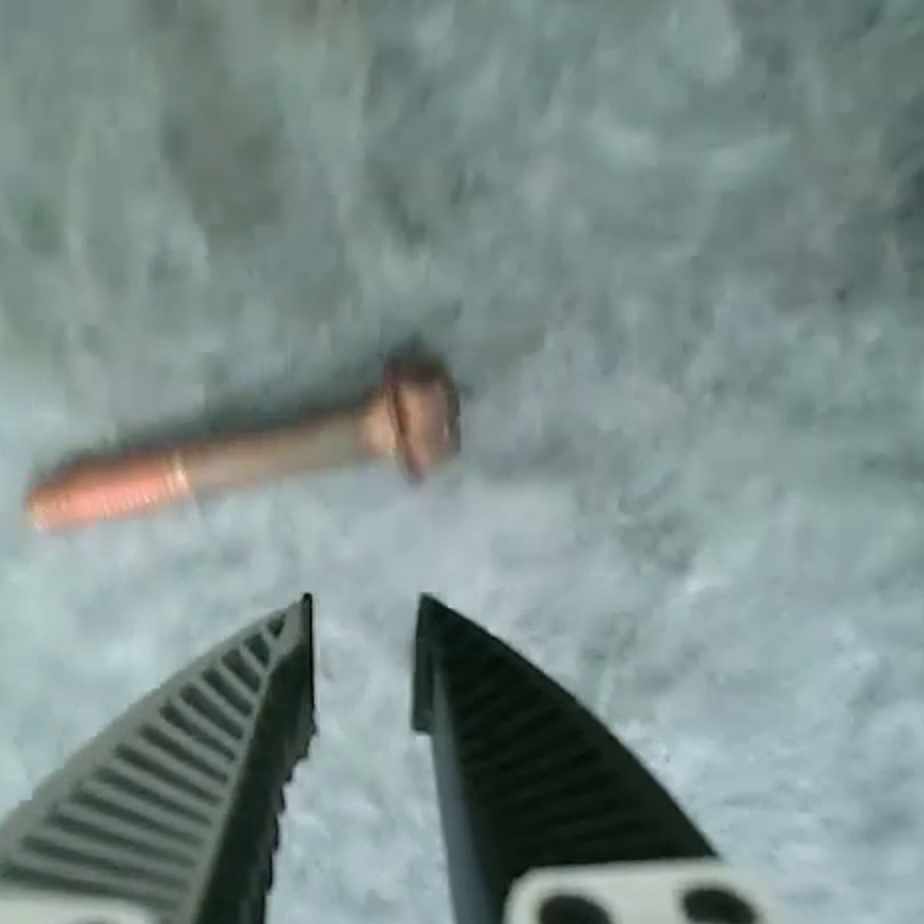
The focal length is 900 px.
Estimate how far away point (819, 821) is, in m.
0.187
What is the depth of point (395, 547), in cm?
16.0
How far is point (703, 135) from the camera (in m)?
0.132
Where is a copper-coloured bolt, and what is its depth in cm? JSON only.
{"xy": [247, 459], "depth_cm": 15.3}
